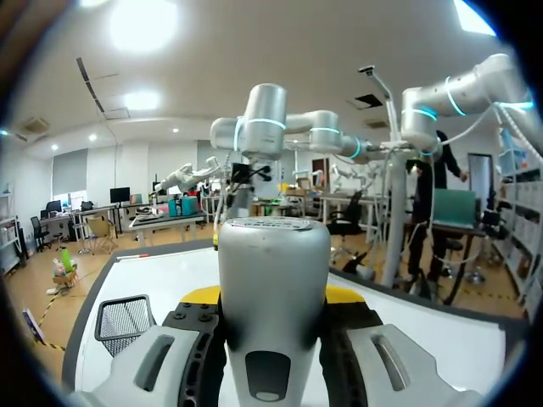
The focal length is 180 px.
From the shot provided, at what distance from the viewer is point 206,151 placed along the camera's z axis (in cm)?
479.8

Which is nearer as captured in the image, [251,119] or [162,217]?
[251,119]

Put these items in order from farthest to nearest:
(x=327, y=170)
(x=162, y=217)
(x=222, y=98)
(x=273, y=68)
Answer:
(x=327, y=170), (x=222, y=98), (x=273, y=68), (x=162, y=217)

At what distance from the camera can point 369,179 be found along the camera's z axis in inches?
118.16

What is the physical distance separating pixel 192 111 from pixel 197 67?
154.4 centimetres

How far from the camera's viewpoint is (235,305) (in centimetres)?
6.8

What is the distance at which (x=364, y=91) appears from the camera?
2293 millimetres

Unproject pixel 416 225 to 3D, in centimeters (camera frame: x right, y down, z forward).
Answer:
(93.6, 10.7, 93.2)

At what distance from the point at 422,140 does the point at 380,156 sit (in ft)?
1.705

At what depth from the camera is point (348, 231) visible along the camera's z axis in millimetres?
2139

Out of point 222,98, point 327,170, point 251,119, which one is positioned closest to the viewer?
point 251,119

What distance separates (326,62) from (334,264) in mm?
2683

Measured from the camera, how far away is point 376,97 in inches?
93.90

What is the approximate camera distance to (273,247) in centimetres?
6.4

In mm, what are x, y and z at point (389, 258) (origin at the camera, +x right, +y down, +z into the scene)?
(689, 292, 905)

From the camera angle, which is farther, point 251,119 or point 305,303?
point 251,119

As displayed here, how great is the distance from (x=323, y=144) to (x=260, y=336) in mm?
714

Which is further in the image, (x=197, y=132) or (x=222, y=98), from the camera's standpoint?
(x=197, y=132)

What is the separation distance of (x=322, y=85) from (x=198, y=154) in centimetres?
381.8

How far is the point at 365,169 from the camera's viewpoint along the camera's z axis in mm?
3310

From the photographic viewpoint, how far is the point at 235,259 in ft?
0.220

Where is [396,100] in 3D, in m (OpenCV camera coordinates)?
(2.221, -2.021, 2.291)

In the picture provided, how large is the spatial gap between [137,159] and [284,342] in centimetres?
539.6
